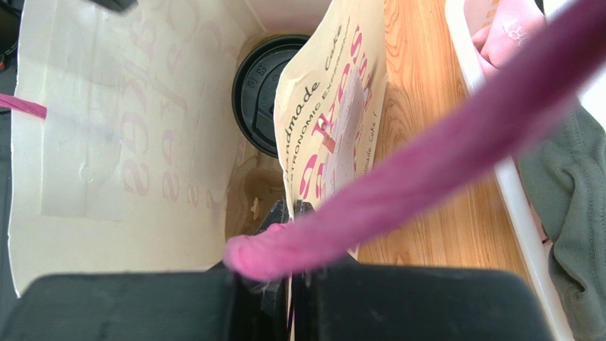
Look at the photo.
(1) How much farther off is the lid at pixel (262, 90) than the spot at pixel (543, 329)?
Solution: 24.6 cm
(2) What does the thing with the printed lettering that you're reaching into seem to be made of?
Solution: It seems to be made of paper.
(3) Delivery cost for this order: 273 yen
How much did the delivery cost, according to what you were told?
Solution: 273 yen
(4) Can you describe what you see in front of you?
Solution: I'm looking down into an open, pale bag with pink printing and pink handles, and there is a round black lid inside it. The bag is on a wood-grain surface, and to the right is a white-edged container holding pink and grey-green fabric. My dark gripper is at the bottom of the view.
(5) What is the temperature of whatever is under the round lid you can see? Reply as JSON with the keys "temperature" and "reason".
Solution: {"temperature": null, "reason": "I can't tell temperature from a photo."}
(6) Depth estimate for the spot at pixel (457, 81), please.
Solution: 36.8 cm
